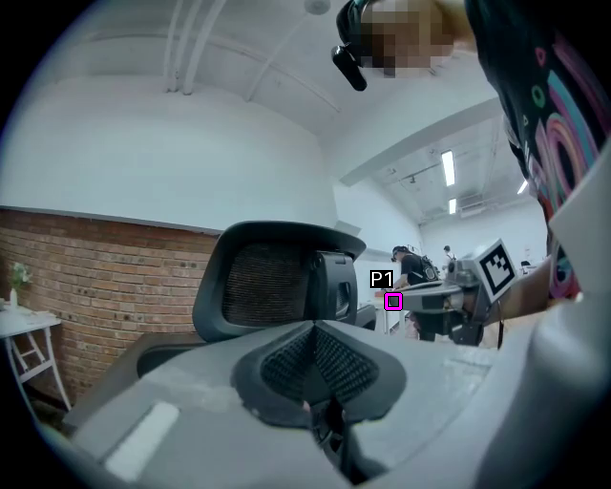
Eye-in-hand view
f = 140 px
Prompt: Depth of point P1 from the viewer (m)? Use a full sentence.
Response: Point P1 has a depth from the camera of 0.167 m.

